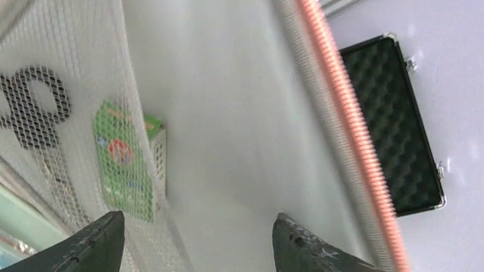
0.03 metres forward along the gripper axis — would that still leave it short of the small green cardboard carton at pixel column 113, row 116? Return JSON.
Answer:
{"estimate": true}
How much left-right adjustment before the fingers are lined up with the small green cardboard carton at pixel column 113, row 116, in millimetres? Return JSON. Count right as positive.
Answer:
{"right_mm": -43}
